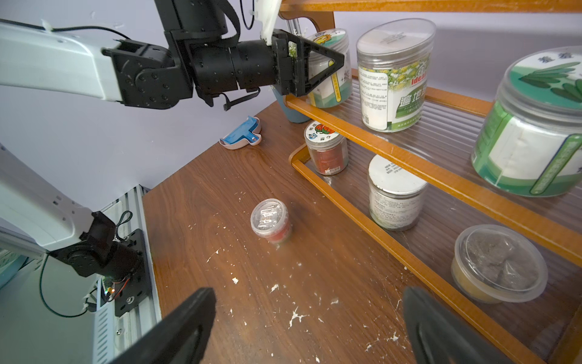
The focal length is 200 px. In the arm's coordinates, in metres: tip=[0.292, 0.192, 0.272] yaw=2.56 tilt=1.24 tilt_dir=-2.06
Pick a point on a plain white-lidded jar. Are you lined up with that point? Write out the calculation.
Plain white-lidded jar: at (395, 196)
Where the gripper would land if lowered vertically: (347, 361)
Offset right in the image ≈ 0.098 m
Offset up in the image ≈ 0.154 m
Image right, in the arm's axes = (cos(yaw), sin(yaw)) = (cos(2.56), sin(2.56)) = (-0.836, 0.549)
Image up, in the arm's axes = (-sin(yaw), cos(yaw)) = (-0.549, -0.836)
Move = offset right × image right + offset up × image up = 0.098 × (-0.836, 0.549) + 0.154 × (-0.549, -0.836) = (-0.166, -0.075) m
New position = tip + move = (0.292, 0.192) + (-0.166, -0.075) = (0.126, 0.117) m
Distance to move = √((-0.166)² + (-0.075)²) = 0.182 m
Lined up (within 0.02 m)? 0.182 ≥ 0.02, so no
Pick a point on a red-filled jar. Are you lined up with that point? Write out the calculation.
Red-filled jar: at (328, 147)
Where the gripper would land if lowered vertically: (347, 361)
Offset right in the image ≈ 0.017 m, ignoring height (the point only appears left of the landing spot because of the viewpoint)
Offset up in the image ≈ 0.297 m
Image right, in the arm's axes = (cos(yaw), sin(yaw)) = (cos(2.56), sin(2.56)) = (-0.836, 0.549)
Image up, in the arm's axes = (-sin(yaw), cos(yaw)) = (-0.549, -0.836)
Move = offset right × image right + offset up × image up = 0.017 × (-0.836, 0.549) + 0.297 × (-0.549, -0.836) = (-0.177, -0.239) m
New position = tip + move = (0.292, 0.192) + (-0.177, -0.239) = (0.115, -0.047) m
Distance to move = √((-0.177)² + (-0.239)²) = 0.297 m
Lined up (within 0.02 m)? 0.297 ≥ 0.02, so no
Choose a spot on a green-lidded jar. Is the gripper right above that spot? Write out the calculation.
Green-lidded jar: at (532, 126)
Where the gripper would land if lowered vertically: (347, 361)
Offset right in the image ≈ 0.171 m
Offset up in the image ≈ 0.105 m
Image right, in the arm's axes = (cos(yaw), sin(yaw)) = (cos(2.56), sin(2.56)) = (-0.836, 0.549)
Image up, in the arm's axes = (-sin(yaw), cos(yaw)) = (-0.549, -0.836)
Move = offset right × image right + offset up × image up = 0.171 × (-0.836, 0.549) + 0.105 × (-0.549, -0.836) = (-0.201, 0.006) m
New position = tip + move = (0.292, 0.192) + (-0.201, 0.006) = (0.091, 0.198) m
Distance to move = √((-0.201)² + 0.006²) = 0.201 m
Lined up (within 0.02 m)? 0.201 ≥ 0.02, so no
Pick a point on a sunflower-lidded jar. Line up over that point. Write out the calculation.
Sunflower-lidded jar: at (329, 37)
Where the gripper would land if lowered vertically: (347, 361)
Offset right in the image ≈ 0.045 m, ignoring height (the point only appears left of the landing spot because of the viewpoint)
Offset up in the image ≈ 0.335 m
Image right, in the arm's axes = (cos(yaw), sin(yaw)) = (cos(2.56), sin(2.56)) = (-0.836, 0.549)
Image up, in the arm's axes = (-sin(yaw), cos(yaw)) = (-0.549, -0.836)
Move = offset right × image right + offset up × image up = 0.045 × (-0.836, 0.549) + 0.335 × (-0.549, -0.836) = (-0.222, -0.255) m
New position = tip + move = (0.292, 0.192) + (-0.222, -0.255) = (0.070, -0.063) m
Distance to move = √((-0.222)² + (-0.255)²) = 0.338 m
Lined up before the move (within 0.02 m)? 0.338 ≥ 0.02, so no
